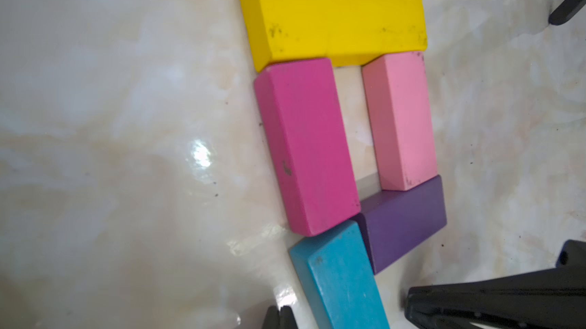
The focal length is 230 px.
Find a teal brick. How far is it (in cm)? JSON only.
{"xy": [330, 258], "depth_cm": 9.1}
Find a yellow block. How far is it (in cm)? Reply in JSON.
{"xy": [351, 26], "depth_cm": 9.1}
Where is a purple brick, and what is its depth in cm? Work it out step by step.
Location: (398, 218)
Edge pixels: (393, 191), (416, 246)
Size in the image = √((416 − 393)² + (246 − 191)²) = 60 px
Actual size ≈ 2.9 cm
Depth = focal length × actual size ÷ size in the image = 230 × 2.9 ÷ 60 = 11.1 cm
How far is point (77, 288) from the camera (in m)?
0.067
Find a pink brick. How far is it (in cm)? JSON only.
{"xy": [294, 87], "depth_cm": 8.1}
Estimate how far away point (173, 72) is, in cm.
7.7
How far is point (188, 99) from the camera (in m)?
0.079
